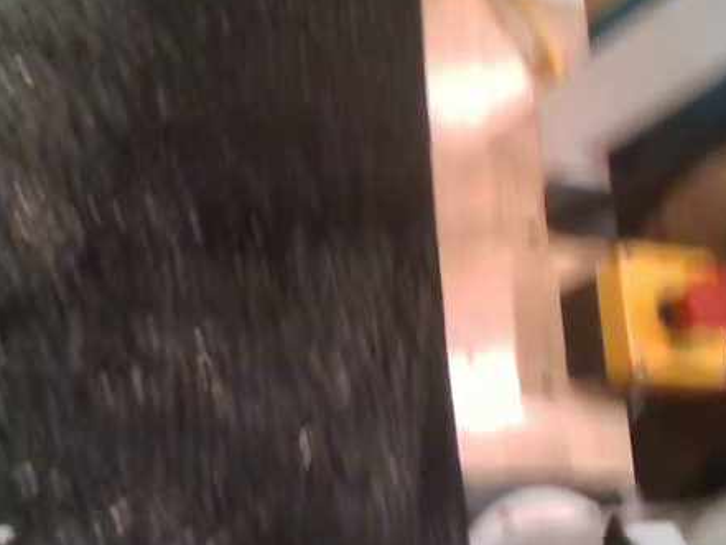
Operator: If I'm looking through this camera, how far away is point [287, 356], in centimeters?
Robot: The depth is 41.2 centimetres.
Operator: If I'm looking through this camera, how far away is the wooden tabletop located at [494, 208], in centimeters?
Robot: The depth is 59.6 centimetres.
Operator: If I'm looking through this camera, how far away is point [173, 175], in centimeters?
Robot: The depth is 42.3 centimetres.
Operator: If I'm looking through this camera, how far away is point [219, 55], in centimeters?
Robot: The depth is 45.7 centimetres.
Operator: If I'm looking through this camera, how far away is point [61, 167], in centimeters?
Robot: The depth is 40.3 centimetres.
